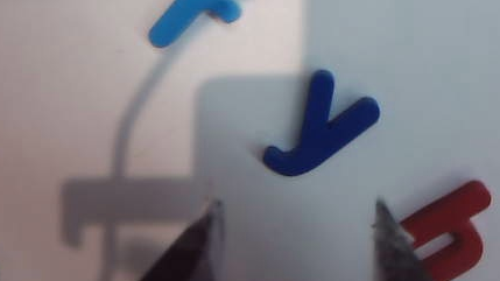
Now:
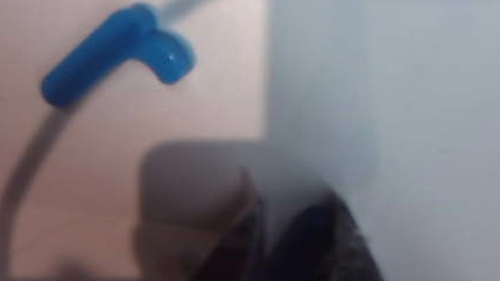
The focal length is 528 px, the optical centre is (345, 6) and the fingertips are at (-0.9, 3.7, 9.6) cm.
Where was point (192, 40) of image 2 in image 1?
[245, 5]
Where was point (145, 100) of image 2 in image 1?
[219, 48]
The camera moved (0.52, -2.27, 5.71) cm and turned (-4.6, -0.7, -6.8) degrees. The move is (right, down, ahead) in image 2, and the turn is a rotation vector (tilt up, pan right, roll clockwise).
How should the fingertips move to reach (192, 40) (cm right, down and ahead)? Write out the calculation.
Match in image 1: (245, 5)
Lens distortion: small
With the camera's turn undone = (245, 5) rotated by (4.6, 0.7, 6.8) degrees = (255, -49)
Disparity in y = -49 − 40 = -89 px
Pixels from centre = -49 − 6 = -55 px
Depth = (focal length × move down − pixels from centre × move ahead) ÷ disparity = (528 × (-2.27) − (-55) × 5.71) ÷ (-89) = (-1198.56 − (-314.05)) ÷ (-89) = -884.51 ÷ (-89) = 9.9 cm
Right of the camera = (x − centre x) × depth ÷ focal length = (192 − 345) × 9.9 ÷ 528 = -2.9 cm
Down from the camera = (y − centre y) × depth ÷ focal length = (40 − 6) × 9.9 ÷ 528 = 0.6 cm
Offset = (right, down, depth) − fingertips = (-2.9, 0.6, 9.9) − (-0.9, 3.7, 9.6) = (-2.0, -3.1, 0.3) cm
Between the fingers? no
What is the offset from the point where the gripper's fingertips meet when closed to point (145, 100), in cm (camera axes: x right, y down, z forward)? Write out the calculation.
Match in image 1: (219, 48)
Lens distortion: small
With the camera's turn undone = (219, 48) rotated by (4.6, 0.7, 6.8) degrees = (224, -9)
Disparity in y = -9 − 100 = -109 px
Pixels from centre = -9 − 6 = -15 px
Depth = (focal length × move down − pixels from centre × move ahead) ÷ disparity = (528 × (-2.27) − (-15) × 5.71) ÷ (-109) = (-1198.56 − (-85.65)) ÷ (-109) = -1112.91 ÷ (-109) = 10.2 cm
Right of the camera = (x − centre x) × depth ÷ focal length = (145 − 345) × 10.2 ÷ 528 = -3.9 cm
Down from the camera = (y − centre y) × depth ÷ focal length = (100 − 6) × 10.2 ÷ 528 = 1.8 cm
Offset = (right, down, depth) − fingertips = (-3.9, 1.8, 10.2) − (-0.9, 3.7, 9.6) = (-3.0, -1.9, 0.6) cm
Between the fingers? maybe
